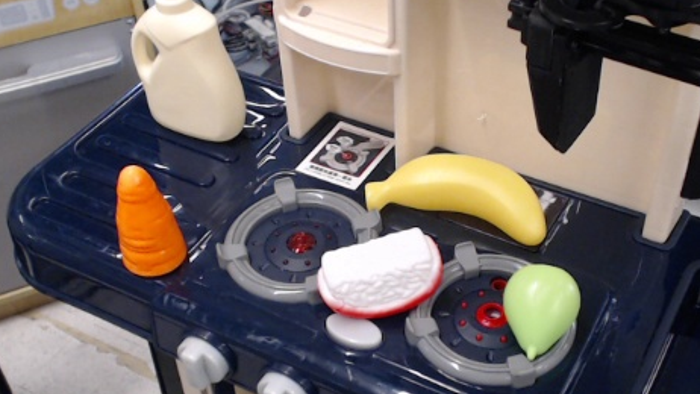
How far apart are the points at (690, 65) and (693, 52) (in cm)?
0.4
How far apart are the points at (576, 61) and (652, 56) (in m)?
0.028
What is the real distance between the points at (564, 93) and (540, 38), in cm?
2.2
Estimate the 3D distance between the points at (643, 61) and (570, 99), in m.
0.032
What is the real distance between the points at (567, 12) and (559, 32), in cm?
0.8
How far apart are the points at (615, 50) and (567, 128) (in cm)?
3.8
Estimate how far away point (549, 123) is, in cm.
32.1
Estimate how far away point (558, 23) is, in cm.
29.2
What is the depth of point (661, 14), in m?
0.268
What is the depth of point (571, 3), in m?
0.295
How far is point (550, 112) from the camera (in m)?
0.317
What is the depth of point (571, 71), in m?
0.308
